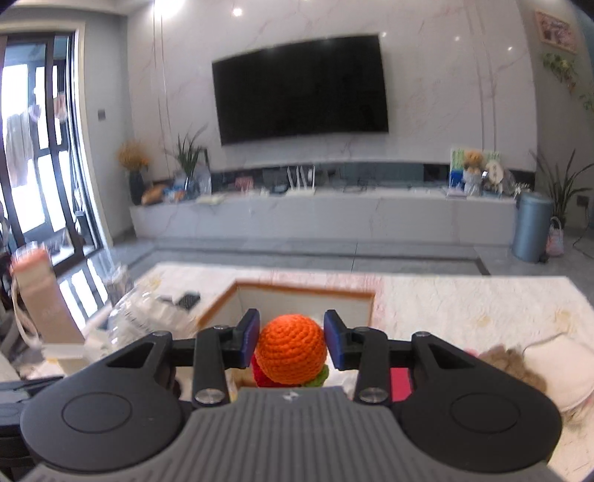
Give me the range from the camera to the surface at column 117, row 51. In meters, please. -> roughly 1.82 metres
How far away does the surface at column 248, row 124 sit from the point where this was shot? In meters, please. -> roughly 1.83 metres
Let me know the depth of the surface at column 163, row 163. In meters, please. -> roughly 2.28 metres
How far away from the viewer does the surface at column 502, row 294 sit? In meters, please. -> roughly 0.47 metres
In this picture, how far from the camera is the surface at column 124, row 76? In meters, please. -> roughly 2.02 metres
